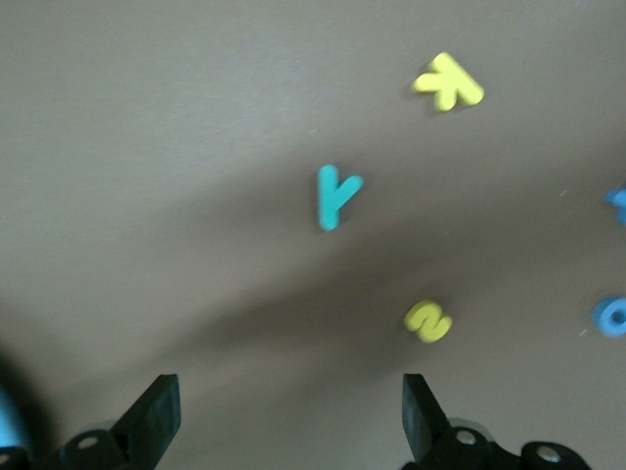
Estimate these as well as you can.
Check whether the distance from the camera to pixel [440, 52] exceeds 300 mm.
=> no
please estimate depth for pixel [451, 123]
(Unit: millimeters) Roughly is fine.
=> 212 mm
Which sits in front relative to the camera, pixel [108, 101] or pixel [562, 186]?
=> pixel [108, 101]
what is distance of pixel [524, 109] to the camera
(Unit: millimeters) Roughly is fine.
=> 214 mm
how far between pixel [451, 123] and pixel [524, 109]
(Unit: millimeters) Roughly is fine.
=> 44 mm
